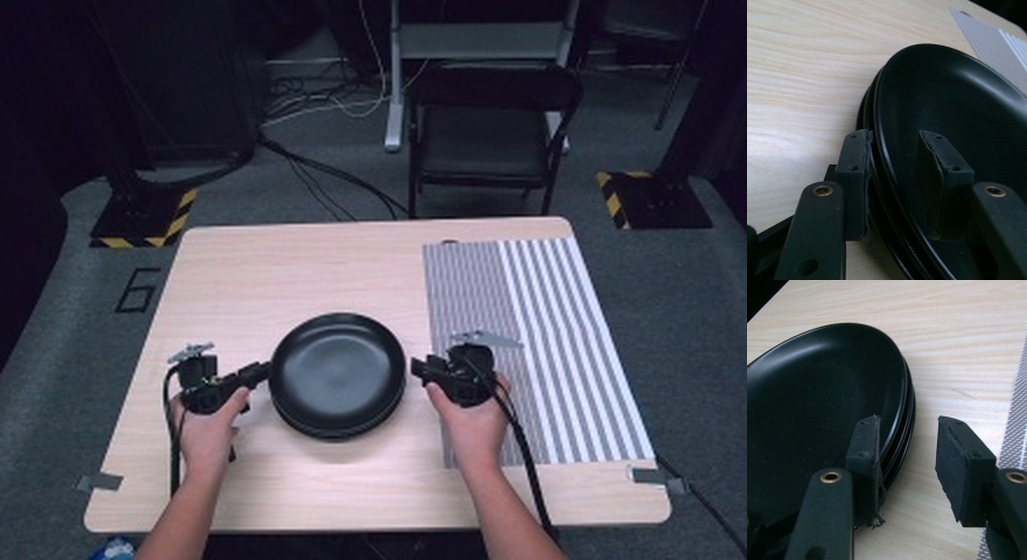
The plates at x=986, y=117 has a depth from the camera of 244 mm.
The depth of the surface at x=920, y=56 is 206 mm.
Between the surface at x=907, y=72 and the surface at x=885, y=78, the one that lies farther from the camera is the surface at x=907, y=72.
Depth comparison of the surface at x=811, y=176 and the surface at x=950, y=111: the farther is the surface at x=950, y=111.
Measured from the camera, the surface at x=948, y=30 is 378 mm away.
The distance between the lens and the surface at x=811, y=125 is 168 mm.
